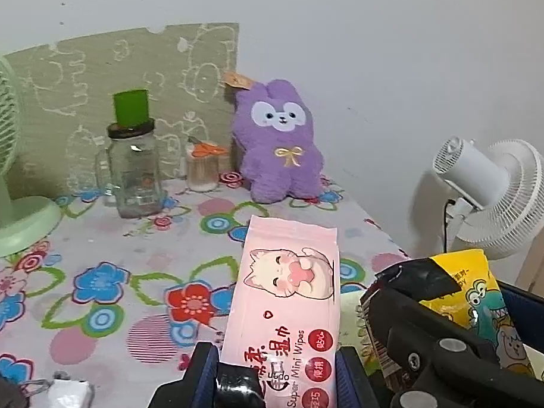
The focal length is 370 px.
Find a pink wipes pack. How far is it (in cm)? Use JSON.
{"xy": [284, 314], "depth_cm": 12.6}
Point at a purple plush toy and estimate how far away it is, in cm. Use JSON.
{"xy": [274, 121], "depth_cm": 55.2}
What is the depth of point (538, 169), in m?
0.579
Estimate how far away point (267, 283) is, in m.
0.134
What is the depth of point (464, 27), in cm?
62.3
